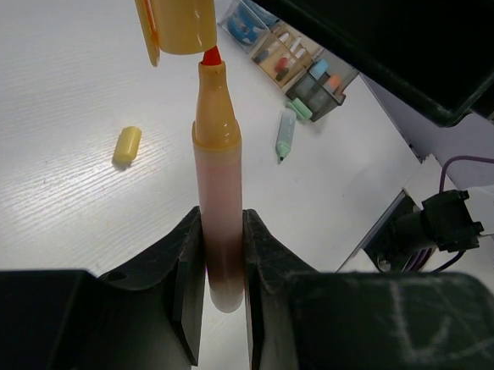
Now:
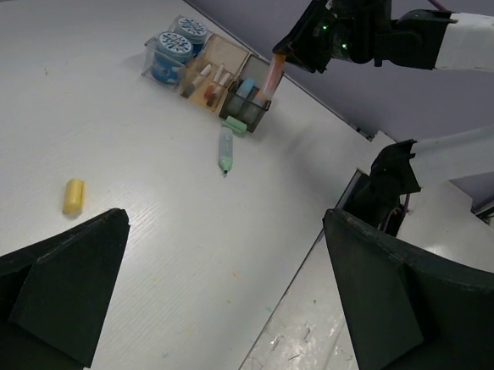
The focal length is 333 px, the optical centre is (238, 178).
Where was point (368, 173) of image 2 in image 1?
[414, 199]
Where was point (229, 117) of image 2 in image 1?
[297, 99]
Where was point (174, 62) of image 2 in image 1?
[260, 22]
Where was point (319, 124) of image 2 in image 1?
[377, 131]
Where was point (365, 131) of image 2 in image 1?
[416, 150]
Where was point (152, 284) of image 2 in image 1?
hidden
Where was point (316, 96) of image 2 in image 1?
[378, 97]
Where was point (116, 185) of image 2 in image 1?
[171, 144]
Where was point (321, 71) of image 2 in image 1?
hidden
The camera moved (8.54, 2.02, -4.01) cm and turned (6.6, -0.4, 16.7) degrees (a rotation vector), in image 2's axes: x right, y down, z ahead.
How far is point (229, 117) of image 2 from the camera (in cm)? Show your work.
Same point in image 1: (297, 99)
Lens distortion: small
With the camera's turn undone = (297, 99) rotated by (-6.6, 0.4, -16.7) degrees = (279, 124)
Parallax in x = 279 − 229 = 50 px
Pixels from centre = 279 − 238 = 41 px
Depth = (focal length × move right − pixels from centre × move ahead) ÷ parallax = (333 × 8.54 − 41 × (-4.01)) ÷ 50 = (2843.82 − (-164.41)) ÷ 50 = 3008.23 ÷ 50 = 60.2 cm
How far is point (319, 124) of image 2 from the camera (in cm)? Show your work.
Same point in image 1: (377, 131)
Lens distortion: small
With the camera's turn undone = (377, 131) rotated by (-6.6, 0.4, -16.7) degrees = (364, 131)
Parallax in x = 364 − 319 = 45 px
Pixels from centre = 364 − 238 = 126 px
Depth = (focal length × move right − pixels from centre × move ahead) ÷ parallax = (333 × 8.54 − 126 × (-4.01)) ÷ 45 = (2843.82 − (-505.26)) ÷ 45 = 3349.08 ÷ 45 = 74.4 cm
